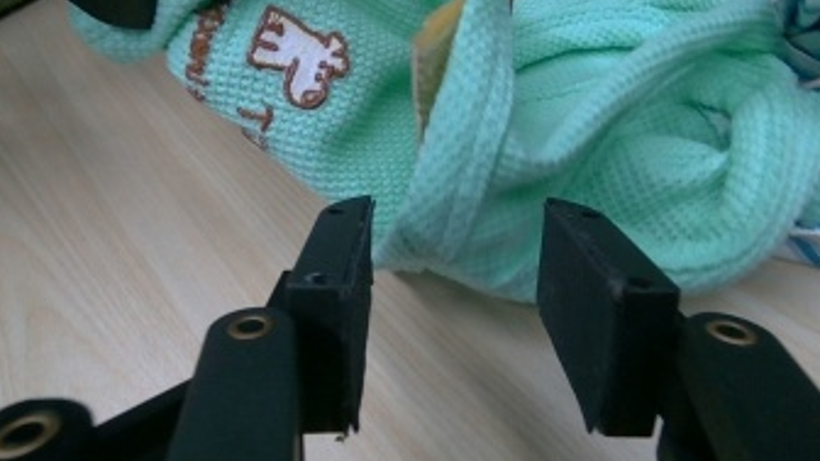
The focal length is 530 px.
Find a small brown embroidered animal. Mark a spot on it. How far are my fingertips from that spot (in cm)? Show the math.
Where the fingertips would meet: pixel (446, 230), depth ≈ 11.2 cm
Small brown embroidered animal: pixel (298, 54), depth ≈ 13.3 cm
Forward = object depth - fingertip depth = 13.3 - 11.2 = 2.1 cm
Right of the fingertips ≈ -3.5 cm
Down from the fingertips ≈ -4.3 cm
Total distance = sqrt(forward^2 + right^2 + down^2) = sqrt(2.1^2 + (-3.5)^2 + (-4.3)^2) = 5.9 cm
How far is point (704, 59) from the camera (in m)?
0.122
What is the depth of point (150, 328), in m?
0.163
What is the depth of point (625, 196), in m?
0.118
